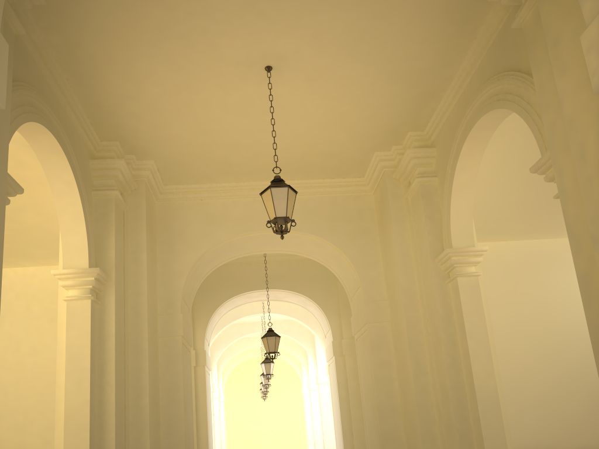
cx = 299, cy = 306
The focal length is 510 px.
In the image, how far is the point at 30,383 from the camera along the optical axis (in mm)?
13613

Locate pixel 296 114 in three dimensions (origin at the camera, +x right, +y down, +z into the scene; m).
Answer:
(-0.05, -3.09, 8.25)

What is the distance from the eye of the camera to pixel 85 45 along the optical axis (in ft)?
21.2

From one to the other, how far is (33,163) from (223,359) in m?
18.6

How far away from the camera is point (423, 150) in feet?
29.0

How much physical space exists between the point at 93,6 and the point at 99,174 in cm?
295

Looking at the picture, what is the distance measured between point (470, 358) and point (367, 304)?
8.90 ft

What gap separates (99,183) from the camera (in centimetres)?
849

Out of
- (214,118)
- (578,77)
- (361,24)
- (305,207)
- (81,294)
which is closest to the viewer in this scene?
(578,77)

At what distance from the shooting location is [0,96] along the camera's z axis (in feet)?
9.29

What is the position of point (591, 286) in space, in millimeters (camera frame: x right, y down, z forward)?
(2623, -180, 4599)

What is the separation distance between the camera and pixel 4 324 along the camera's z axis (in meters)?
13.9

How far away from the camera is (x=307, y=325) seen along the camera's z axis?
1994 centimetres

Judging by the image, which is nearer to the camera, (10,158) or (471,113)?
(471,113)

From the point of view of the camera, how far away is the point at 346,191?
10623 millimetres

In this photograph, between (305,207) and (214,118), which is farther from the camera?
(305,207)

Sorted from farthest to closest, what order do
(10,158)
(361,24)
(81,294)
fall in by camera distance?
(10,158) → (81,294) → (361,24)

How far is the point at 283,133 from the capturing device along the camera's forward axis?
28.7 ft

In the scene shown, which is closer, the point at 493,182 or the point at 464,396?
the point at 464,396

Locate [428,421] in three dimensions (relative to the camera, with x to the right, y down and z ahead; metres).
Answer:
(2.19, 1.95, 8.70)

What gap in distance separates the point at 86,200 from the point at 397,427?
21.8 ft

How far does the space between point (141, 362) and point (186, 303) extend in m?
2.30

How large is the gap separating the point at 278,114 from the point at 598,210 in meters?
5.54
